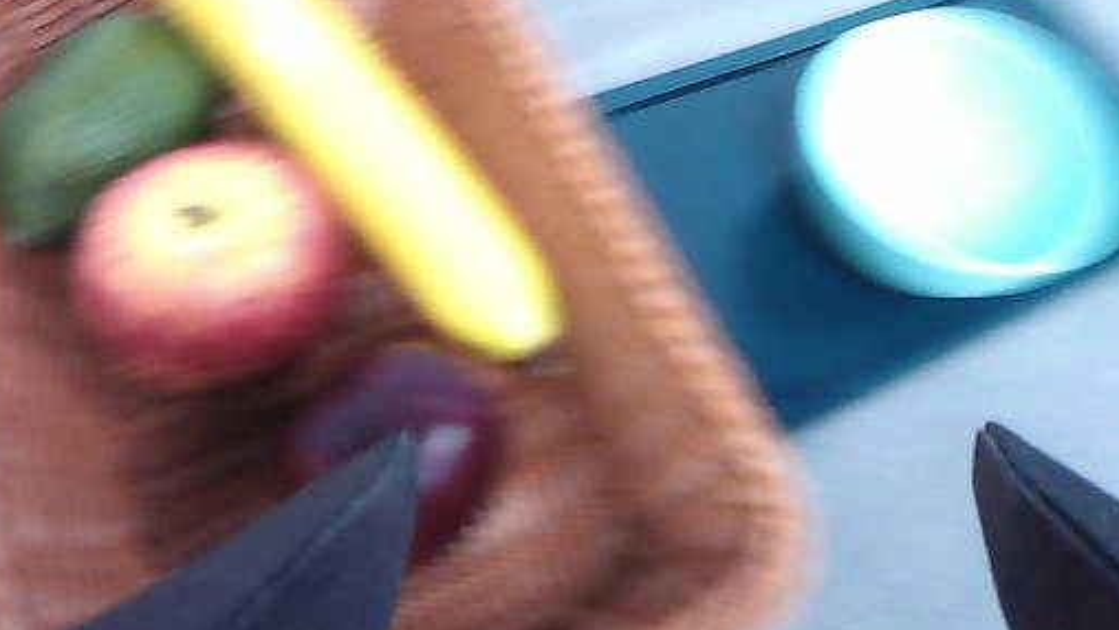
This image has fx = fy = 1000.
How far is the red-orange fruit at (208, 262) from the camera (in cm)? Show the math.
Physical size ≈ 6.8 cm
Edges: (140, 166), (278, 362)
Size in the image = √((278 - 140)² + (362 - 166)²) = 240 px
Distance = focal length × physical size / size in the image = 1000 × 6.8 / 240 = 28.3 cm
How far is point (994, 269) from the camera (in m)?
0.352
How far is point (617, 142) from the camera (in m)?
0.419
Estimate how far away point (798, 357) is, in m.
0.381
